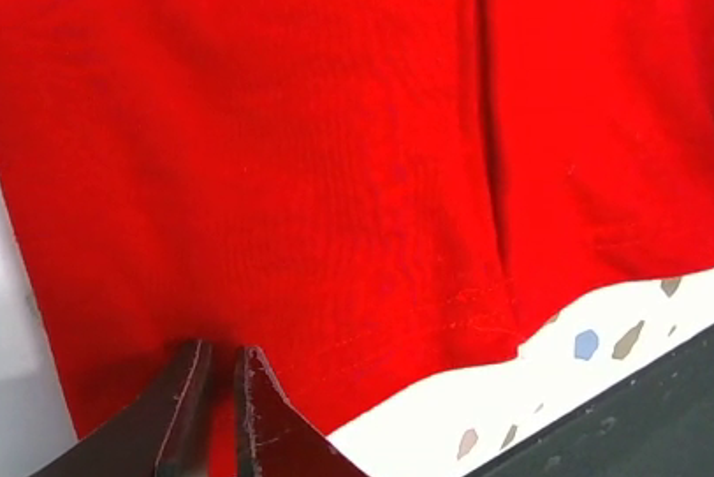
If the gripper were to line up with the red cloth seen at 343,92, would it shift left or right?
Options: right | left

right

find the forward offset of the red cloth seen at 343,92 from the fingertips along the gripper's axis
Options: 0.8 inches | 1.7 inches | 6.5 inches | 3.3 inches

1.7 inches

